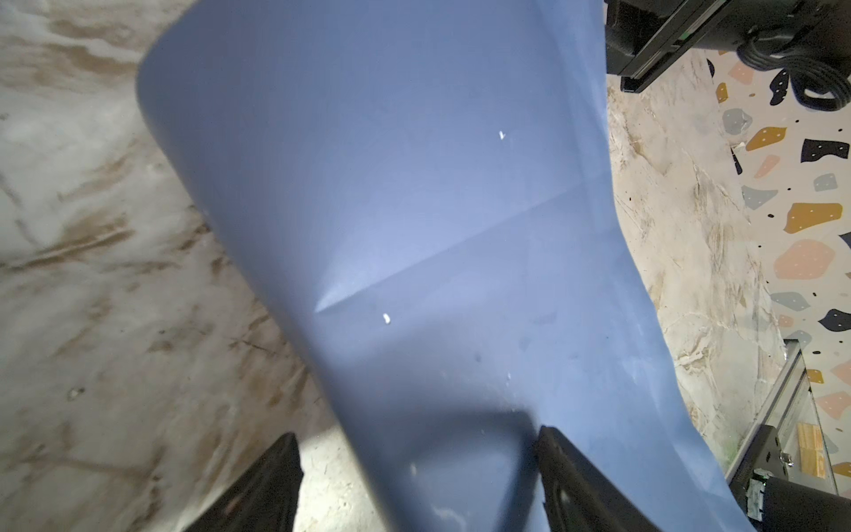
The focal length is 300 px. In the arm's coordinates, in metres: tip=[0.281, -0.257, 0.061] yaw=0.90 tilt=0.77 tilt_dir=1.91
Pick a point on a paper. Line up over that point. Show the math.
Paper: at (415, 184)
Going straight down, the gripper lands at: (363, 413)
Offset right in the image: about -0.016 m, ignoring height (the point only appears right of the landing spot because of the viewpoint)
Offset up in the image: about 0.068 m
Image right, in the arm's axes = (cos(yaw), sin(yaw)) = (cos(0.90), sin(0.90)) = (0.622, 0.783)
Image up, in the arm's axes = (-sin(yaw), cos(yaw)) = (-0.783, 0.622)
Move = offset right * image right + offset up * image up = -0.016 * (0.622, 0.783) + 0.068 * (-0.783, 0.622) = (-0.063, 0.030) m
Target = tip + move = (0.281, -0.257) + (-0.063, 0.030) = (0.218, -0.227) m
Length of the move = sqrt((-0.063)^2 + 0.030^2) = 0.070 m
Lined up to begin with (within 0.02 m)? 0.070 >= 0.02, so no
